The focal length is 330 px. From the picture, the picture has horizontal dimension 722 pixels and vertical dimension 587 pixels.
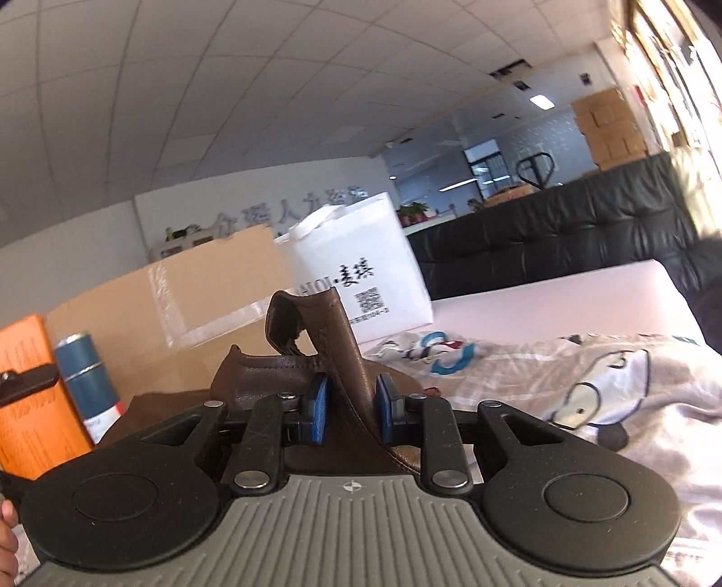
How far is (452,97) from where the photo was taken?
3936mm

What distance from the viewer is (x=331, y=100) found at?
3.205 meters

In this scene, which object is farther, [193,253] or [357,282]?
[357,282]

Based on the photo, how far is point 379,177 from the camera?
19.161 ft

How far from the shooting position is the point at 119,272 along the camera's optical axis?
3315 mm

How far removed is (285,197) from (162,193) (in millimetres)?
1808

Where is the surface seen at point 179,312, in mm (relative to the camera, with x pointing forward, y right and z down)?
(452, -249, 17)

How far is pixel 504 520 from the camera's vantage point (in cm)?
4.2

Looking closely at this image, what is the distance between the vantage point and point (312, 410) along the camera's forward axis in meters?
0.096

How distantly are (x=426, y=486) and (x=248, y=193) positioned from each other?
4.809m

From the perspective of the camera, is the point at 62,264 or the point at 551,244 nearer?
the point at 551,244

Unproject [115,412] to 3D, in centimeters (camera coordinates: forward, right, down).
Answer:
(33.8, -29.9, 14.2)

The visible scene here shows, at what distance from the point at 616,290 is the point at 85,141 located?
3239 millimetres

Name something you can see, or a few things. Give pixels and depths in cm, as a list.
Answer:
- brown garment (342, 342): 11.3 cm
- cardboard box (180, 307): 45.3 cm
- printed cloth (586, 384): 17.9 cm
- white bag (361, 267): 60.1 cm

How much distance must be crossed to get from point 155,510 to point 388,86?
4.065 metres

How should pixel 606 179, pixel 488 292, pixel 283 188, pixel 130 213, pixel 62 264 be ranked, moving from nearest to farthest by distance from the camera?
pixel 488 292, pixel 606 179, pixel 62 264, pixel 130 213, pixel 283 188

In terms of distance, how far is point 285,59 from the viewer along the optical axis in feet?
7.142

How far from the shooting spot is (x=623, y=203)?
0.881 metres
